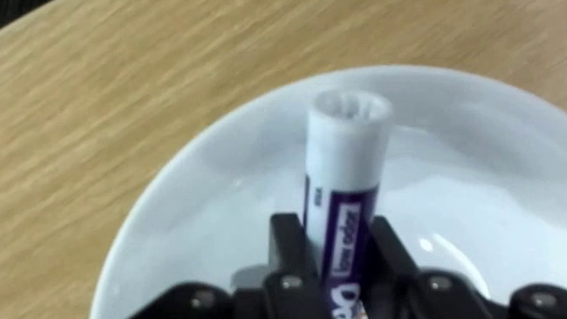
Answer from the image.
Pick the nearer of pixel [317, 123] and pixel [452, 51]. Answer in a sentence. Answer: Pixel [317, 123] is nearer the lens.
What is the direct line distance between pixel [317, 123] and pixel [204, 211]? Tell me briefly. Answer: Best guess: 56 mm.
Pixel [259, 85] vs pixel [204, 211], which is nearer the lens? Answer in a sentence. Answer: That's pixel [204, 211].
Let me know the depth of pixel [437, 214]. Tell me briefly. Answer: Approximately 201 mm.
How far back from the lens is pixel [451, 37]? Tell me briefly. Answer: Maybe 216 mm.
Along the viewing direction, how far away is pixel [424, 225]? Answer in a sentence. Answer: The depth is 204 mm.
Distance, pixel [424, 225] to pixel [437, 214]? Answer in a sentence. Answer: That's roughly 6 mm.
